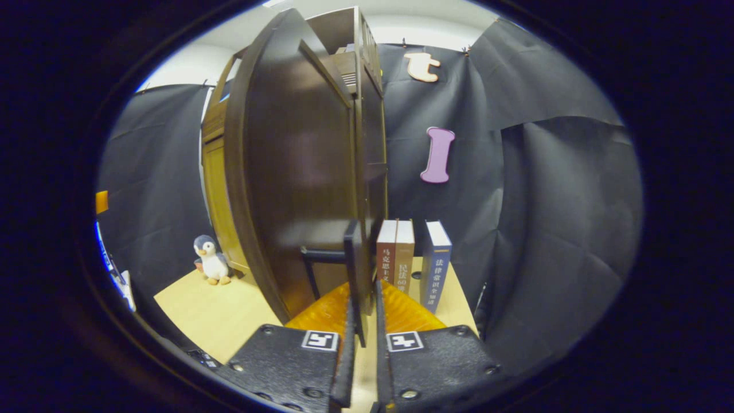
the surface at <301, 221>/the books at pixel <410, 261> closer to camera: The surface at <301, 221>
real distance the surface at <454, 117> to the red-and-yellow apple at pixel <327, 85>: Can't see any red-and-yellow apple
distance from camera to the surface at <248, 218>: 8.2 centimetres
